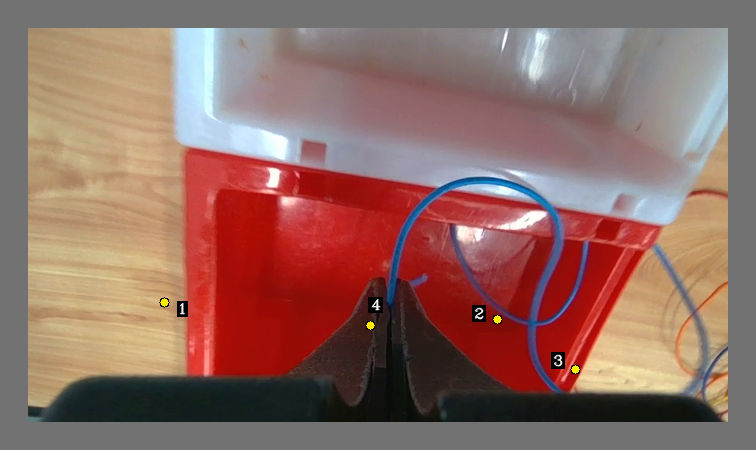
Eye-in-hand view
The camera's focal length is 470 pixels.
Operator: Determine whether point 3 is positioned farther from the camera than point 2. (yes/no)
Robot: no
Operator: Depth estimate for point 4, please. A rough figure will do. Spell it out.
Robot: ten centimetres
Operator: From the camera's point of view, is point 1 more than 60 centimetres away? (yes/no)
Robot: no
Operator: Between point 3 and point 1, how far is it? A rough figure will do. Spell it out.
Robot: twenty-one centimetres
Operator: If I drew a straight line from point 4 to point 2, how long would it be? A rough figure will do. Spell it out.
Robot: seventeen centimetres
